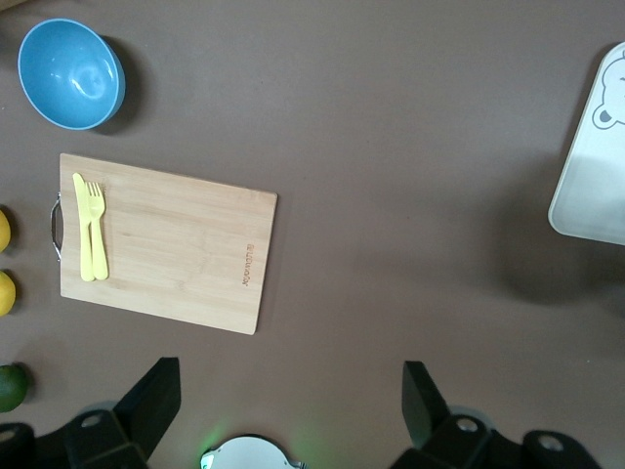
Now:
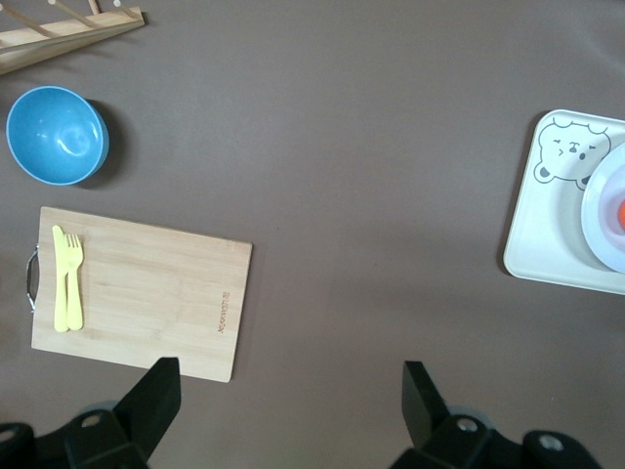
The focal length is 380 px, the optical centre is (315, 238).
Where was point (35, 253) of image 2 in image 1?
[58, 202]
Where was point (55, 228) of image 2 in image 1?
[75, 175]
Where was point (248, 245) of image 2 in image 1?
[273, 196]
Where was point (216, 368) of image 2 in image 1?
[240, 321]
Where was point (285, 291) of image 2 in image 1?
[311, 244]
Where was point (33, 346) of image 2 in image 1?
[62, 294]
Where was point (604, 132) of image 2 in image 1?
out of view
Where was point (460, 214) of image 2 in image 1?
[503, 164]
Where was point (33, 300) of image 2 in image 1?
[59, 249]
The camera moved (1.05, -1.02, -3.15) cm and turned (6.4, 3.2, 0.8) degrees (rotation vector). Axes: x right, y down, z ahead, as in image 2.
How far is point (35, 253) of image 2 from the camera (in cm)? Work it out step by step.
Same point in image 1: (58, 202)
Lens distortion: small
Without the rotation = (58, 202) rotated by (-6.4, -3.2, -0.8) degrees = (27, 248)
Shift in x = 27 - 35 = -8 px, too small to triangulate
Depth ≈ 59.8 cm
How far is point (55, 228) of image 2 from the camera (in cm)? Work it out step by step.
Same point in image 1: (75, 175)
Lens distortion: small
Without the rotation = (75, 175) rotated by (-6.4, -3.2, -0.8) degrees = (47, 220)
Shift in x = 47 - 55 = -8 px, too small to triangulate
Depth ≈ 58.0 cm
